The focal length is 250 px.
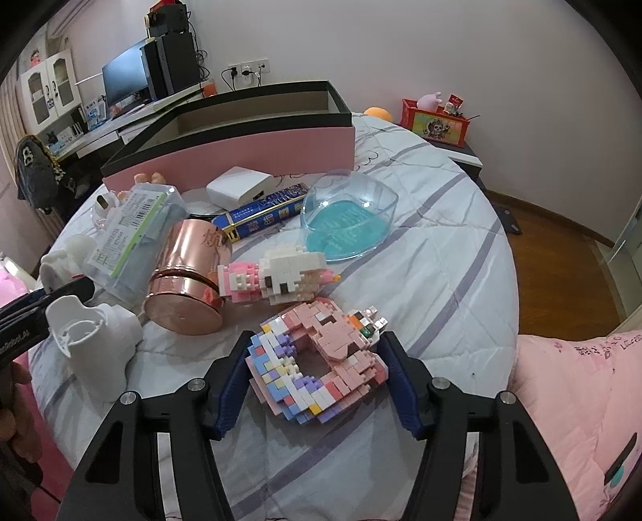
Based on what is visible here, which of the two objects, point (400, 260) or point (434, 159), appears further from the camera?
point (434, 159)

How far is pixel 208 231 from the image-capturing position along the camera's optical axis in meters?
0.13

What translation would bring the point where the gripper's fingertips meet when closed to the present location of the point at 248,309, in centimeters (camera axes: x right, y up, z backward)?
(-3.9, 1.7, -0.6)

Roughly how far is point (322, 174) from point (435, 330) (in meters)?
0.17

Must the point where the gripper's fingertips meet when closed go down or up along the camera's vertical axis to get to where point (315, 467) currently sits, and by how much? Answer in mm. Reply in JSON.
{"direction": "down", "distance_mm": 46}

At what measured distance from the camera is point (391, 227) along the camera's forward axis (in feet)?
0.56

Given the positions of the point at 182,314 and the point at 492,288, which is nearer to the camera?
the point at 182,314

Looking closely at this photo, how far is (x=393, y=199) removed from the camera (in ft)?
0.61

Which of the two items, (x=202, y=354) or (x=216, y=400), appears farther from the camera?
(x=202, y=354)

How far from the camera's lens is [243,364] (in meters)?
0.09

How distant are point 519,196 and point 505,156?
0.36 m

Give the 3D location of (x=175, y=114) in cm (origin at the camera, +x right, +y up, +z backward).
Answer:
(-25.4, 28.8, -32.1)

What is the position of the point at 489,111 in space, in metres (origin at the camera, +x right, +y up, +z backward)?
(0.995, 0.938, -0.919)

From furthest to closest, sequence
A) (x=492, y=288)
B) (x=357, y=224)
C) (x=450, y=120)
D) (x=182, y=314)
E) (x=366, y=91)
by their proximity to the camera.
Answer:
(x=366, y=91)
(x=450, y=120)
(x=357, y=224)
(x=492, y=288)
(x=182, y=314)

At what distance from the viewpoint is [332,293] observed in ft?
0.45

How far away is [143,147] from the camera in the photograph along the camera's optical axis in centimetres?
25.5

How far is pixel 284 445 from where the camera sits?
8.9 centimetres

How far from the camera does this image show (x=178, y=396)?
0.214 feet

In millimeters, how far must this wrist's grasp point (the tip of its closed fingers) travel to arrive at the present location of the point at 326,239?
70

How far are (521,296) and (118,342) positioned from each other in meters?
1.38

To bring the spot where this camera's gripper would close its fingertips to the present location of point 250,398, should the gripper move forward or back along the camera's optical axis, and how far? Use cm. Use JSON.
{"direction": "back", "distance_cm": 2.6}

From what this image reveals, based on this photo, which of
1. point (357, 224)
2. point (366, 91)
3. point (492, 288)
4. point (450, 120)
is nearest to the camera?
point (492, 288)

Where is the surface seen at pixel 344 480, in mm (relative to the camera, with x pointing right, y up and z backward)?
(12, -89, -79)

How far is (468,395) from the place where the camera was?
67 mm

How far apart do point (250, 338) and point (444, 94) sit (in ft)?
4.91

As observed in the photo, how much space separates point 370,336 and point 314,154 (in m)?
0.17
